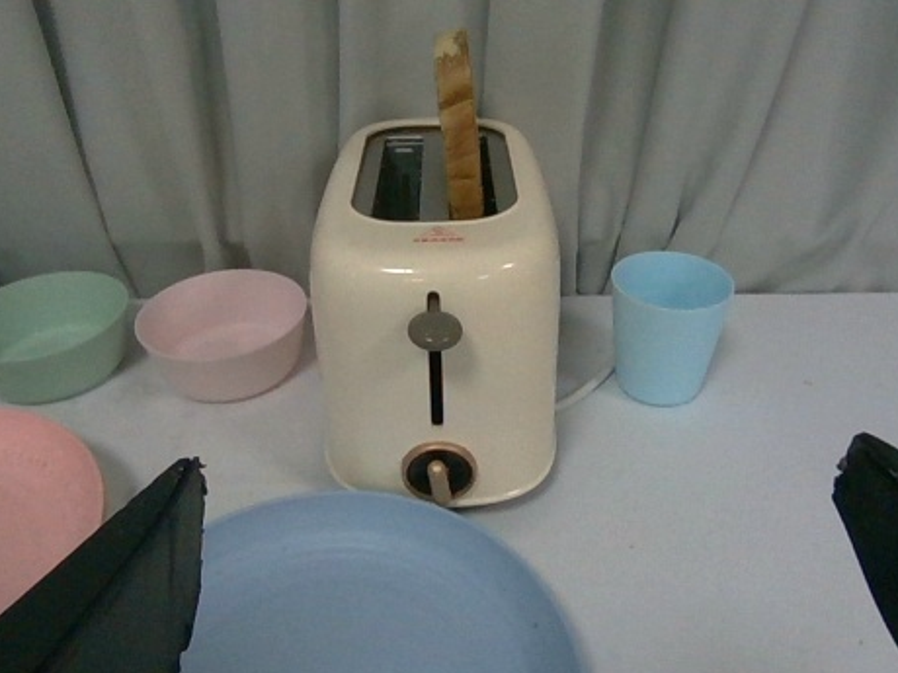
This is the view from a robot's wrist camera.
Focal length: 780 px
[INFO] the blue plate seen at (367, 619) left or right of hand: left
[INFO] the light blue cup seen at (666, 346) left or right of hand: right
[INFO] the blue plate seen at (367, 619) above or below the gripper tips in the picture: below
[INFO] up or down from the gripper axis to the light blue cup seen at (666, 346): down
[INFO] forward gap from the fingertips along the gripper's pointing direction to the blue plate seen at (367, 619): 6.5 inches
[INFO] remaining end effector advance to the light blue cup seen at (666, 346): 12.6 inches
